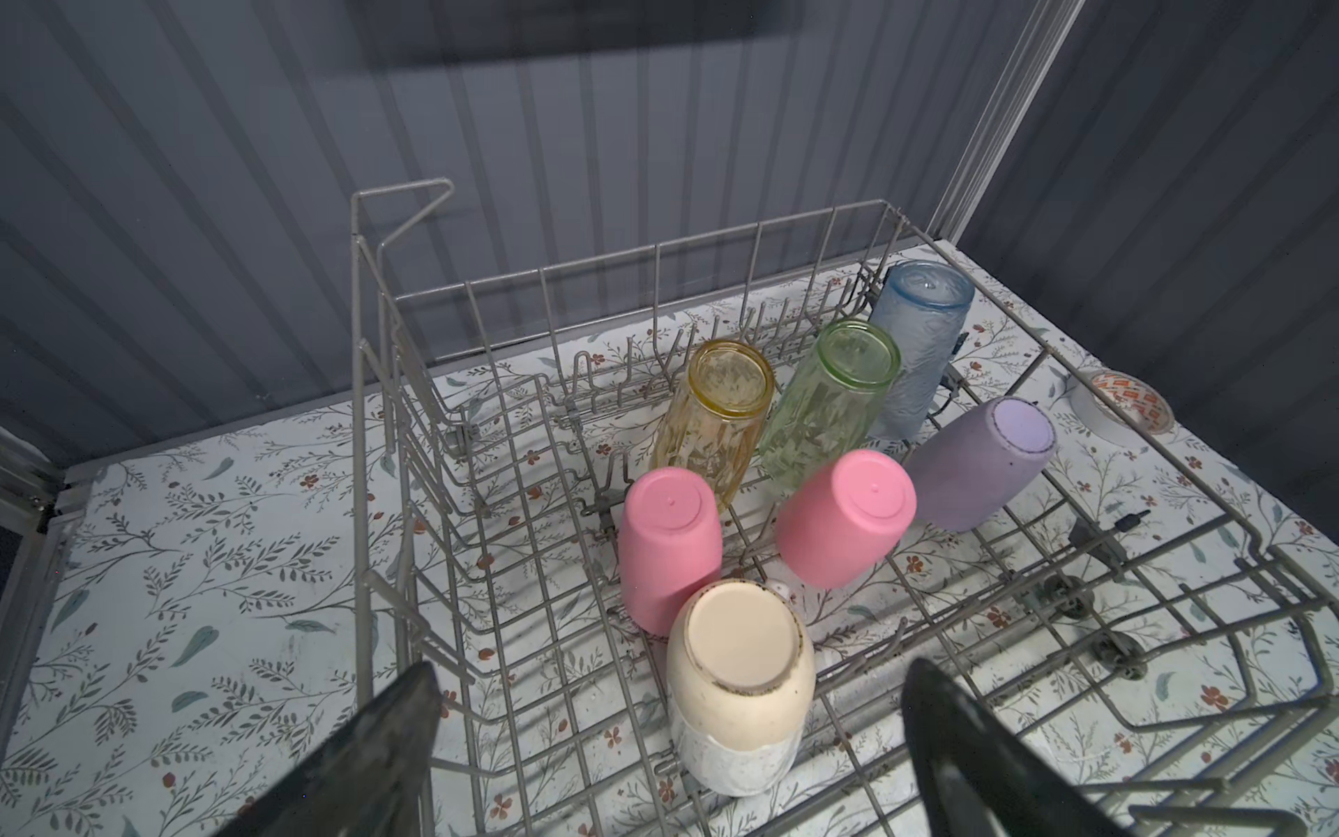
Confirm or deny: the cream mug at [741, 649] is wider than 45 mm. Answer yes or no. Yes
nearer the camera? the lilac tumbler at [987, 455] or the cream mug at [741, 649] cream mug
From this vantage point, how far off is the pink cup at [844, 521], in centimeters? 31.0
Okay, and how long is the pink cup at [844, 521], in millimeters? 114
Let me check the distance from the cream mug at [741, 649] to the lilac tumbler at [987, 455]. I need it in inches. 9.2
